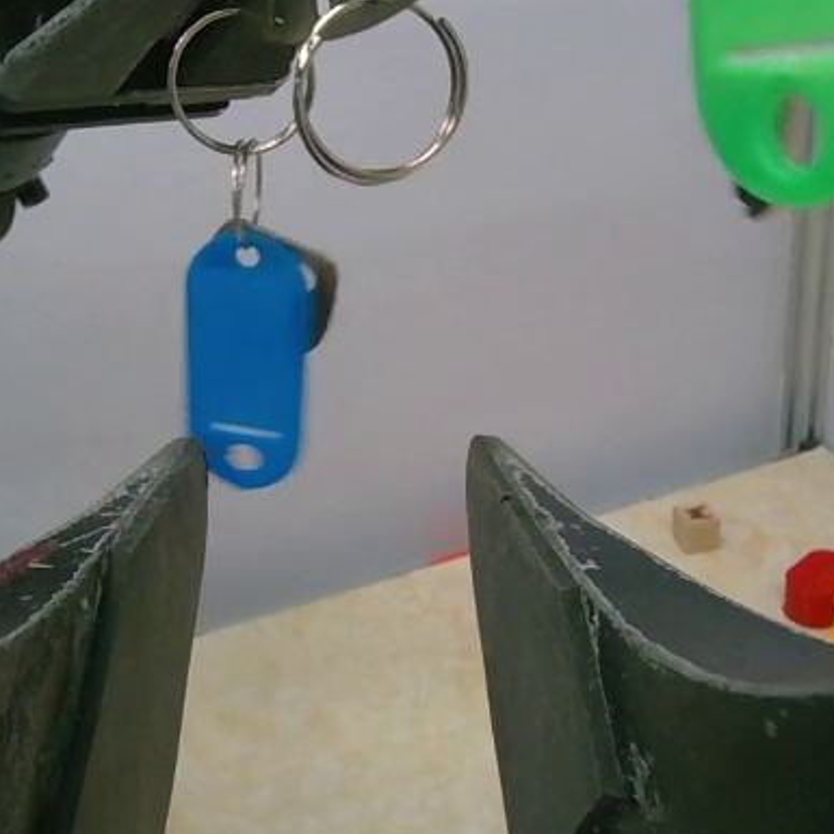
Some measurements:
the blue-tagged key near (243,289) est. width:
1.9 centimeters.
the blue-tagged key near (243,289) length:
4.2 centimeters.
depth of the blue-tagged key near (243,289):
14.8 centimeters.
